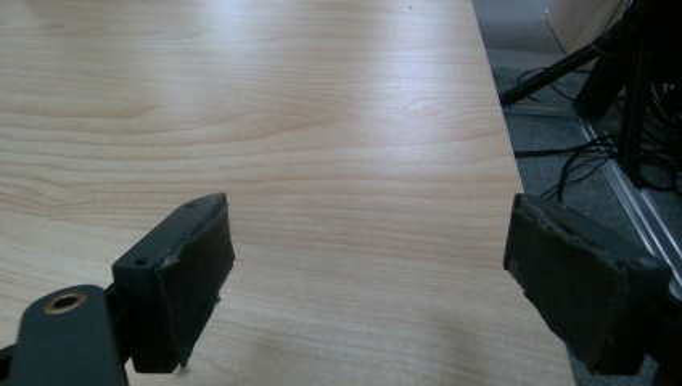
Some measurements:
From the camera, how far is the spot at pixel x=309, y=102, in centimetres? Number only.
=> 20.6
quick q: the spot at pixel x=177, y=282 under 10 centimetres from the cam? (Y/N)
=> Y
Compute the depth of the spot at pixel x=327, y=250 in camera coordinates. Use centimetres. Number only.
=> 13.9
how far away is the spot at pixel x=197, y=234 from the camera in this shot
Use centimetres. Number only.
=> 7.4
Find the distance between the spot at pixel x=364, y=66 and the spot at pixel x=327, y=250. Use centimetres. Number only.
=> 14.5
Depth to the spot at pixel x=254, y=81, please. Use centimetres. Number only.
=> 22.2
